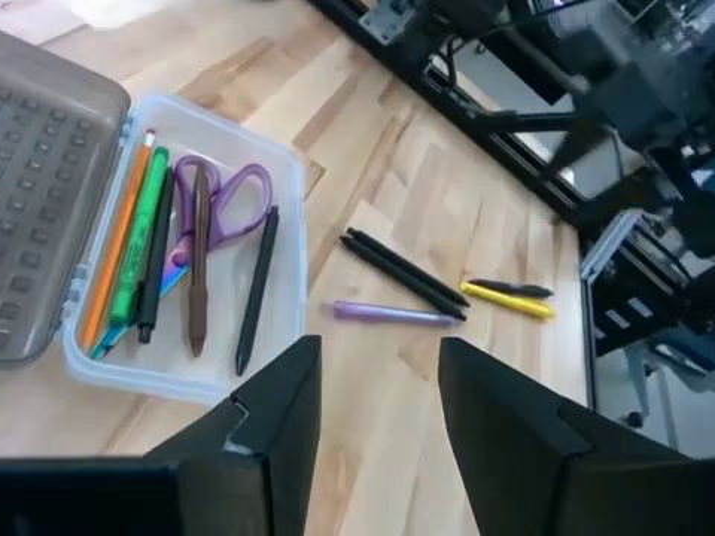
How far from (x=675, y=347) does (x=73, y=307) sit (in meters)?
1.707

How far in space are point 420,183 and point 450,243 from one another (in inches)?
3.25

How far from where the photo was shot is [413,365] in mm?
417

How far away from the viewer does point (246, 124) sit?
0.458 meters

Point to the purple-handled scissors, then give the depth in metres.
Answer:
(222, 194), 0.366 metres

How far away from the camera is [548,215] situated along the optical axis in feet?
2.364

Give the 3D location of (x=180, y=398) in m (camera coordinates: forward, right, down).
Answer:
(0.282, -0.105, 0.078)

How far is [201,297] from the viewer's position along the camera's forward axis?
0.309 meters

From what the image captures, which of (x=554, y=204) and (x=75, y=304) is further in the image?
(x=554, y=204)

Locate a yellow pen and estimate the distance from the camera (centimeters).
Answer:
(519, 304), 52.3 centimeters

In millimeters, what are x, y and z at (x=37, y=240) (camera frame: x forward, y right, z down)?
(281, -192, -17)

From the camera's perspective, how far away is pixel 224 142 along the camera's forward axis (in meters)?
0.387

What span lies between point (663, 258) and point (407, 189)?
0.433 m

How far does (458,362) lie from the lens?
3.62 inches

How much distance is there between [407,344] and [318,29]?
44.6cm

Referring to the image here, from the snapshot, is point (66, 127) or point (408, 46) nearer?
point (66, 127)

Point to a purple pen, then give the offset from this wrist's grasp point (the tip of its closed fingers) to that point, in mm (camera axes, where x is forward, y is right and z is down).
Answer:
(395, 311), offset (313, 27, 18)

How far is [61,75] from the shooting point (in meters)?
0.330

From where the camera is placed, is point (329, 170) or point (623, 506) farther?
point (329, 170)

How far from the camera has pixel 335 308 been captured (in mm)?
393

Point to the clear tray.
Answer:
(215,378)
